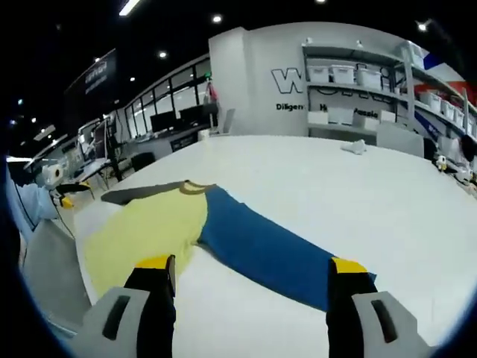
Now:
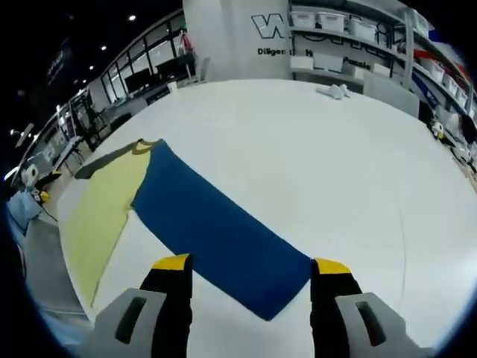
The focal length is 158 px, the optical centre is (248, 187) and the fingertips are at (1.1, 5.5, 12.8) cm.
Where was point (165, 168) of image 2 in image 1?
[229, 212]
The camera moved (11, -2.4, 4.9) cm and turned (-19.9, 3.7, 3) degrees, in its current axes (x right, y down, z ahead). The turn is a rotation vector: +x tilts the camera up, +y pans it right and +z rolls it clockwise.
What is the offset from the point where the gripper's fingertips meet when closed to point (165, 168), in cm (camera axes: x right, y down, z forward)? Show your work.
Match in image 1: (229, 212)
Lens distortion: too large to triangulate
Estimated depth: about 29.3 cm
Right of the camera: about -17.2 cm
Down from the camera: about -3.9 cm
From the fingertips = (right, down, depth) - fingertips = (-17.2, -3.9, 29.3) - (1.1, 5.5, 12.8) = (-18.3, -9.4, 16.5) cm
Between the fingers? no
